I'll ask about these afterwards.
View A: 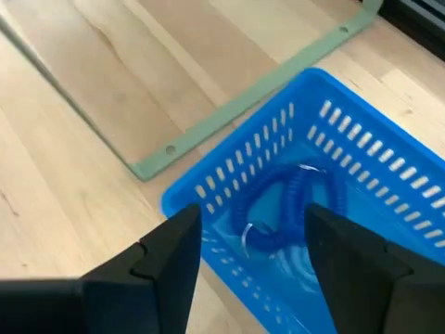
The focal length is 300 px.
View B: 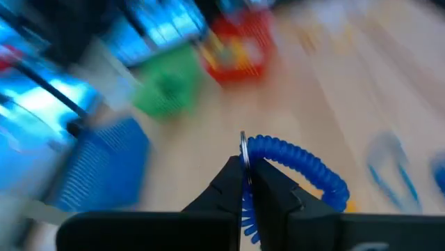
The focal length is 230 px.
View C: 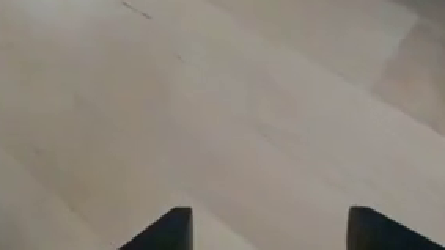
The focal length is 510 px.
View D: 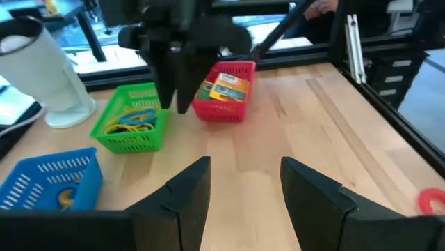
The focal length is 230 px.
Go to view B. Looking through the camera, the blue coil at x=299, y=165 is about 98 mm away.
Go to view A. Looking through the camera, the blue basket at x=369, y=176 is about 180 mm away.
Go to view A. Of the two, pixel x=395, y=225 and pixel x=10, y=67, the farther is pixel x=10, y=67.
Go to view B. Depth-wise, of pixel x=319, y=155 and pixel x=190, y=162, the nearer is pixel x=319, y=155.
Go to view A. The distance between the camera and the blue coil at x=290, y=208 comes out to 190 mm.
